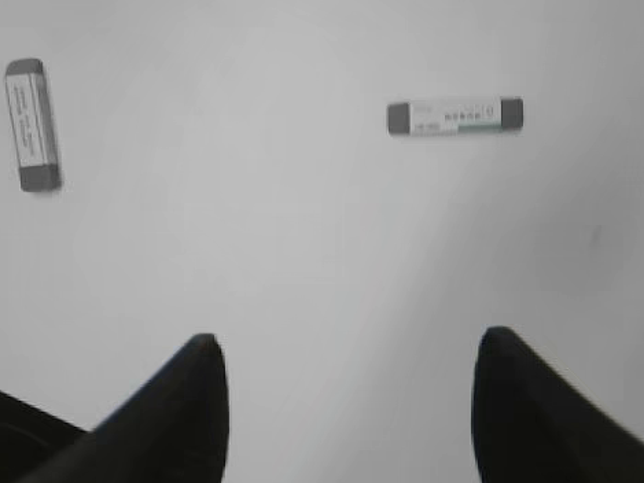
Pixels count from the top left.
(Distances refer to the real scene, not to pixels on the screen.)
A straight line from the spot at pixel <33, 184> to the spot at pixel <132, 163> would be 5 cm long.
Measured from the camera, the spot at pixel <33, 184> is 34 cm away.
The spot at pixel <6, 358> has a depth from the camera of 36 cm.
